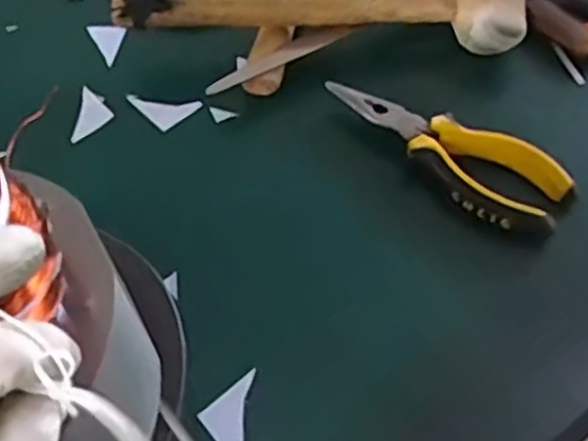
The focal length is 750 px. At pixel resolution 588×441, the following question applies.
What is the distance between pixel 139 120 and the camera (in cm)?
49.0

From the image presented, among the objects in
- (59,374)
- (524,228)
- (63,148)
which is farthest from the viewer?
(63,148)

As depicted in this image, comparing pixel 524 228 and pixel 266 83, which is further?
pixel 266 83

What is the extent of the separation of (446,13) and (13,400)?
375 mm

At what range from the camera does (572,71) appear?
488 mm

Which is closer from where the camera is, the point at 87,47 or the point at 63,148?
the point at 63,148

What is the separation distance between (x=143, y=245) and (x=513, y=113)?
0.833ft

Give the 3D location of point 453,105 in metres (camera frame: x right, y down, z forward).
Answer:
(0.106, -0.076, 0.497)

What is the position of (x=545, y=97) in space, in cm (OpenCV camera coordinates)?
(16.3, -8.0, 48.6)

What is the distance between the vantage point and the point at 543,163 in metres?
0.424

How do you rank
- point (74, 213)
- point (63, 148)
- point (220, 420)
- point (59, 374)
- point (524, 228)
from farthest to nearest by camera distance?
point (63, 148)
point (524, 228)
point (220, 420)
point (74, 213)
point (59, 374)

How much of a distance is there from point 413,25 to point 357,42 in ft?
0.130

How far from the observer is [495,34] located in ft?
1.552

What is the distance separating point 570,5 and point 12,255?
0.451 metres

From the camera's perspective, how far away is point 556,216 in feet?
1.386

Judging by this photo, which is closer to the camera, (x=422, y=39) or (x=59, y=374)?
(x=59, y=374)

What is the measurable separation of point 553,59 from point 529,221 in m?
0.145

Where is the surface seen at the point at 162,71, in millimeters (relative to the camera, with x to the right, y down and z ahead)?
(-91, -104, 515)

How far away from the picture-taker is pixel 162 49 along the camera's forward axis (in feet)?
1.725

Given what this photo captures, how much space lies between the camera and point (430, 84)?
19.79 inches

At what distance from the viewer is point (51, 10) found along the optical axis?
1.869 ft

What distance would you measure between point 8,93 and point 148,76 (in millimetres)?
102

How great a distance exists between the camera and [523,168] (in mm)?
431
